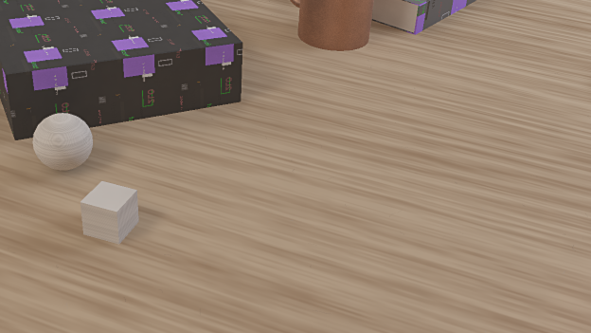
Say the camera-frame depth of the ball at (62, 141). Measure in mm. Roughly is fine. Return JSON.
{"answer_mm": 545}
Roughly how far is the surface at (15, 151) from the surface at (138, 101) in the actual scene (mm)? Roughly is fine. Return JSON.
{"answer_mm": 106}
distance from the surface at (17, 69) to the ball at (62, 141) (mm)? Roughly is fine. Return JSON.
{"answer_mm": 78}
